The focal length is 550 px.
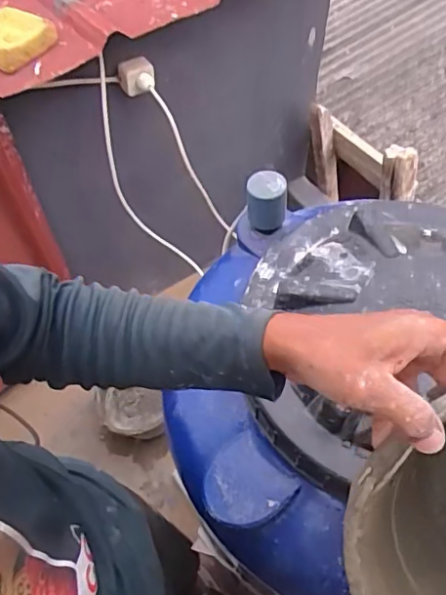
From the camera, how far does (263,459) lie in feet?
2.11

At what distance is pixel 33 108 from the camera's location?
3.774ft

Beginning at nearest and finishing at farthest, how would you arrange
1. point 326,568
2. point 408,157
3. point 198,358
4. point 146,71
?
point 198,358, point 326,568, point 146,71, point 408,157

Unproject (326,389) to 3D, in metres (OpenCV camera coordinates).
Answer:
(0.066, 0.059, 0.337)

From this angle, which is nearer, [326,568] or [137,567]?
[137,567]

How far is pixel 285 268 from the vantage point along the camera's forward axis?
28.83 inches

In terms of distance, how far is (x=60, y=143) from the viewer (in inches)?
47.33

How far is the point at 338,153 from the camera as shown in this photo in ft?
5.33

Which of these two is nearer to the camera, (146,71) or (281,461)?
(281,461)

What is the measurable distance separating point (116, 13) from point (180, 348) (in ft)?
3.17

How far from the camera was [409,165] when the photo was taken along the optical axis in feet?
4.42

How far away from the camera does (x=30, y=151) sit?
1.21 m

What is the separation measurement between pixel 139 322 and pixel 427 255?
0.42 metres

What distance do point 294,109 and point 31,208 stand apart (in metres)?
0.77

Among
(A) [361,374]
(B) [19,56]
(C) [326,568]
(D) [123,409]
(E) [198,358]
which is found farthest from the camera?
(D) [123,409]

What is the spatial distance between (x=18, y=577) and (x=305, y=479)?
0.37 metres

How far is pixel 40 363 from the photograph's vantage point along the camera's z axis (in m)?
0.45

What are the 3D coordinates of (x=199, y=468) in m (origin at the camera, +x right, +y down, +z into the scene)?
(-0.029, 0.224, 0.693)

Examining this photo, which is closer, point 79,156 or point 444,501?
point 444,501

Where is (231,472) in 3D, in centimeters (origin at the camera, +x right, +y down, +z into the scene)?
(1.1, 21.2, 63.9)

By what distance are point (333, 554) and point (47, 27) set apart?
3.330 feet

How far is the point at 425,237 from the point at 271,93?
0.94 m

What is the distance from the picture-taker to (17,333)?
1.322 ft
